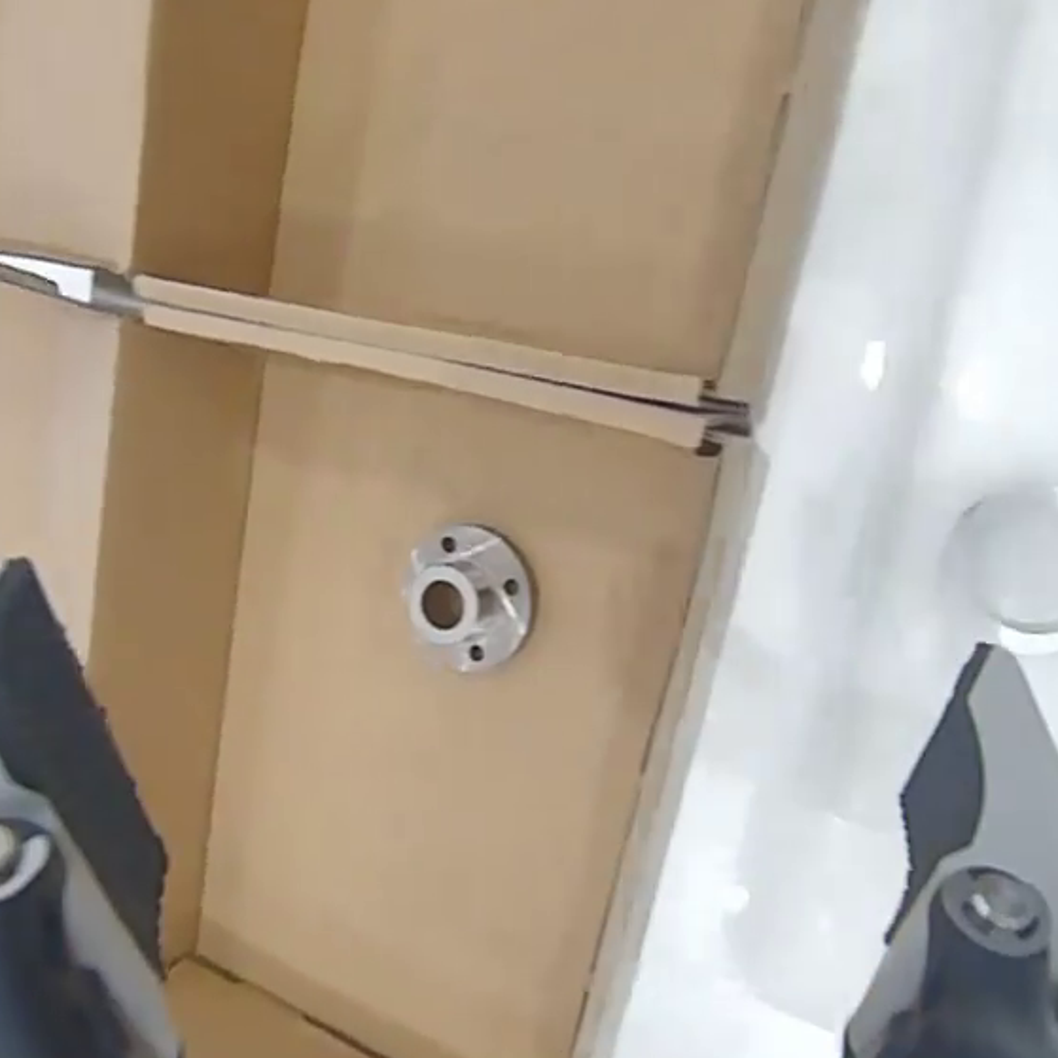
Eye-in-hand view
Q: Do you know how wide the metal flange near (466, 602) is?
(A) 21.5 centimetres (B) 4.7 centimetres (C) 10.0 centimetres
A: B
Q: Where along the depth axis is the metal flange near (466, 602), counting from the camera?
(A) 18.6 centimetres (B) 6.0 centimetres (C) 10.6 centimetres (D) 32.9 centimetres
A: D
